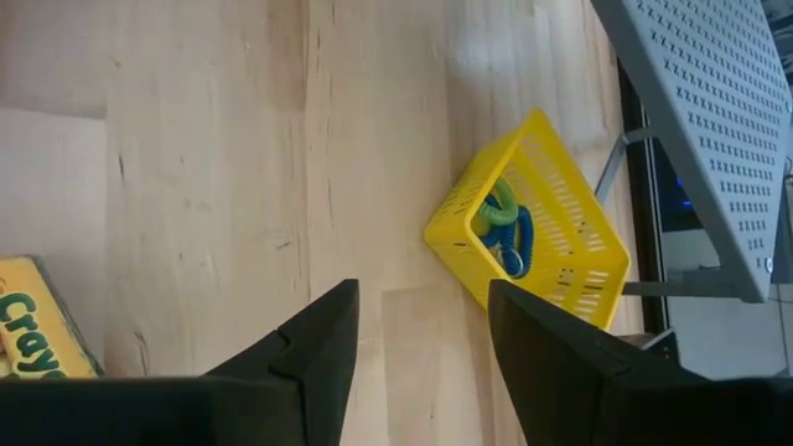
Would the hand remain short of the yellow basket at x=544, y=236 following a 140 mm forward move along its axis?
yep
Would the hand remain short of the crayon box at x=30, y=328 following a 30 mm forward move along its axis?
nope
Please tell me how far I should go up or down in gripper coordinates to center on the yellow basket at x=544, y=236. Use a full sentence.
For the arm to point straight at the yellow basket at x=544, y=236, its up/down shift in the gripper frame is 69 mm down.
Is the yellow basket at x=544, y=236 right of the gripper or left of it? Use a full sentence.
Relative to the gripper, the yellow basket at x=544, y=236 is on the right.
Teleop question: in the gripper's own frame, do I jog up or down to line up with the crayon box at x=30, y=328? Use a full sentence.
In the gripper's frame, the vertical direction toward the crayon box at x=30, y=328 is down.
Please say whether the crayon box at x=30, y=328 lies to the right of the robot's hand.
nope
